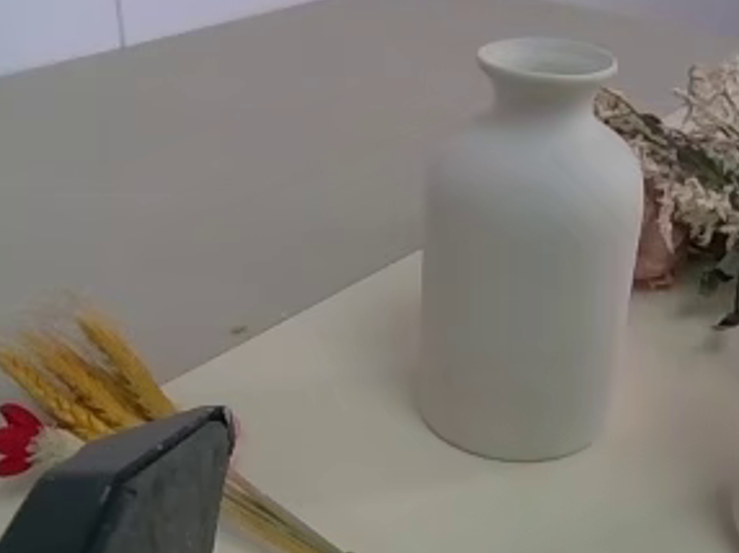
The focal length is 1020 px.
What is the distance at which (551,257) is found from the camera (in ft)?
1.051

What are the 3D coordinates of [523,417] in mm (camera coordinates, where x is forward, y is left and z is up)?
(347, -53, -49)

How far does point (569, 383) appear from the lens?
344 millimetres

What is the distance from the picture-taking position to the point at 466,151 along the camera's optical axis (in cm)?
32.6

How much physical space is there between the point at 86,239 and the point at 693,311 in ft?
0.963

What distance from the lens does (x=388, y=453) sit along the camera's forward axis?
361 mm

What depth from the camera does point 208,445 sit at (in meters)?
0.095

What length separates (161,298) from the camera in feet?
1.518

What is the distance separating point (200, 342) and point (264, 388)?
0.046 metres

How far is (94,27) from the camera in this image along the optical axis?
804 mm

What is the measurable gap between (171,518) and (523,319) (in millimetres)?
255

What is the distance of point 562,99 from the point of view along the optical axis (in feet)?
1.025

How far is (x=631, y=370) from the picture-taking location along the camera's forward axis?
0.407 m

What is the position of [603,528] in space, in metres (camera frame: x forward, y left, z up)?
(0.324, -0.077, -0.083)

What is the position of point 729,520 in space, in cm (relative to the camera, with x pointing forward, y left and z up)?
(32.5, -12.0, -8.2)

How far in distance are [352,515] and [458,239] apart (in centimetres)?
9.7
